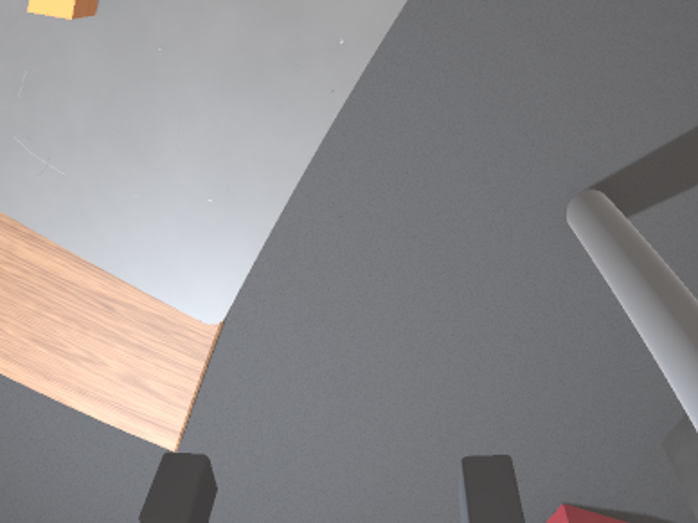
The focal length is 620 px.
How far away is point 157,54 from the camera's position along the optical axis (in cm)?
33.0

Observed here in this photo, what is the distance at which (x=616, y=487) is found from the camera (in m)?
1.390

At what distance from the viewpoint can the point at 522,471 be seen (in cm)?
137.7

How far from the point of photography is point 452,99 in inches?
40.53

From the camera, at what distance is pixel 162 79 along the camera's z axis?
1.101 feet

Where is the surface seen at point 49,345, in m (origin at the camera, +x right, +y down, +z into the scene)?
(-0.222, 0.060, 0.421)

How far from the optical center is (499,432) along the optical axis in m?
1.327

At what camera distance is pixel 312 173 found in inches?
43.46

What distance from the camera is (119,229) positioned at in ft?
1.238

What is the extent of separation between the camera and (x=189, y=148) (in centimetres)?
35.2

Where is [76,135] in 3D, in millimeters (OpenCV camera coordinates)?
(-168, -78, 352)
